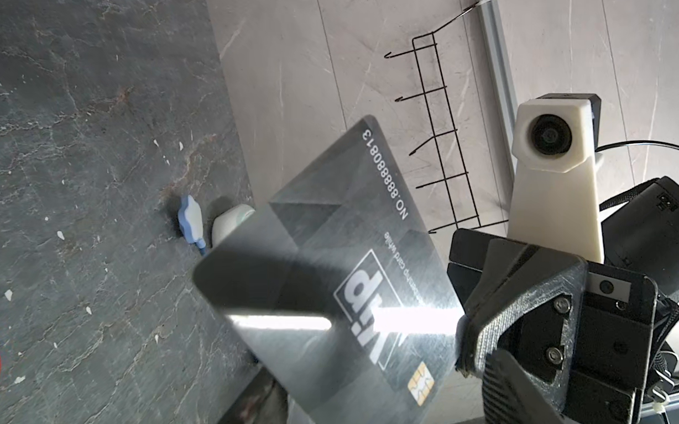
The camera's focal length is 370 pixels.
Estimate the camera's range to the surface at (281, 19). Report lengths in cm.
66.7 centimetres
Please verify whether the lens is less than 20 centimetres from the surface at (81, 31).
No
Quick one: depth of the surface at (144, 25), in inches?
17.4 inches
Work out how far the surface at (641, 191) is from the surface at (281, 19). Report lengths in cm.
62.4 centimetres
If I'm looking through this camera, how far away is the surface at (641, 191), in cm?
23.1 centimetres
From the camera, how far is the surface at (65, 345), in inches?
11.6 inches
